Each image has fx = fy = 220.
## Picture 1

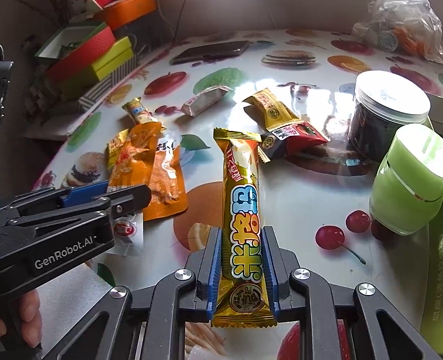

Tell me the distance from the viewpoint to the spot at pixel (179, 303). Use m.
Approximately 0.069 meters.
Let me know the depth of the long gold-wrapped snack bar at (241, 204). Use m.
Approximately 0.119 meters.
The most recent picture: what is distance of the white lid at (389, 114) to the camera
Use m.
Approximately 0.112 meters.
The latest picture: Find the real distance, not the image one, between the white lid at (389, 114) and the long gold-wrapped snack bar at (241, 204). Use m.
Approximately 0.123 meters.
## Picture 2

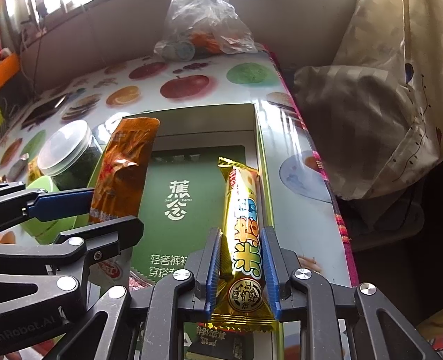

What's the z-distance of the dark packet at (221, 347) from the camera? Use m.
Approximately 0.097 meters.
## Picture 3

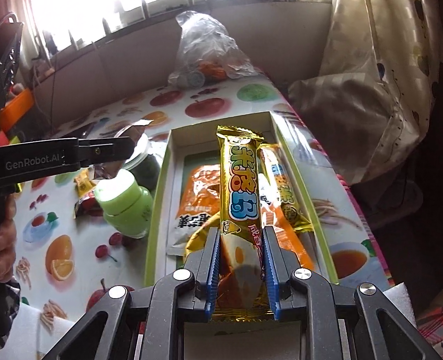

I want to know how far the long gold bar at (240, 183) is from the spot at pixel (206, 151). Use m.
Approximately 0.186 meters.
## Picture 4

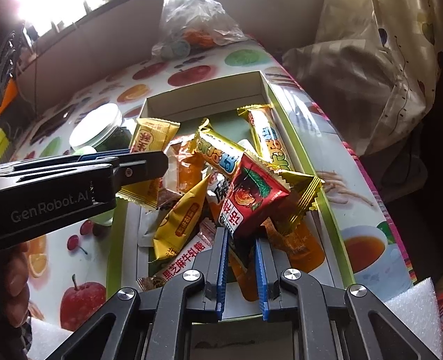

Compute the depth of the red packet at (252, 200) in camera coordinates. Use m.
Approximately 0.108 meters.
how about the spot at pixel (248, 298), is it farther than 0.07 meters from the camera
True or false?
True.
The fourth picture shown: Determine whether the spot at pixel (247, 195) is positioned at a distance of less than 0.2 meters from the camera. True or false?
True.
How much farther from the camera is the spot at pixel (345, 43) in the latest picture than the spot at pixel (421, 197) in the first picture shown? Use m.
0.304 meters.
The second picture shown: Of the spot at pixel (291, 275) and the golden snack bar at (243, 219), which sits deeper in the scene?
The golden snack bar at (243, 219).
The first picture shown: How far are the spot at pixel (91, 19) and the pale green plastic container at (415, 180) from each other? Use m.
Approximately 0.748 meters.
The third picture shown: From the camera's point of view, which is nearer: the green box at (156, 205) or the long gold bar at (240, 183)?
The long gold bar.
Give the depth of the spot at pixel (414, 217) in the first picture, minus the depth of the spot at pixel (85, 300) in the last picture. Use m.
-0.053 meters.
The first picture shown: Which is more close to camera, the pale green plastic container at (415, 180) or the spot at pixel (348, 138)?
The pale green plastic container at (415, 180).
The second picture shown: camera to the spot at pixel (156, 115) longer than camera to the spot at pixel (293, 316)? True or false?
True.
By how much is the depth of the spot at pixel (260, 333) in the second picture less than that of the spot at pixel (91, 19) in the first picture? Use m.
0.298 meters.
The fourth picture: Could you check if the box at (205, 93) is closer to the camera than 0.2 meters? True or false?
False.
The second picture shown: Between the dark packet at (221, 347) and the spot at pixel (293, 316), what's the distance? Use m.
Approximately 0.063 meters.
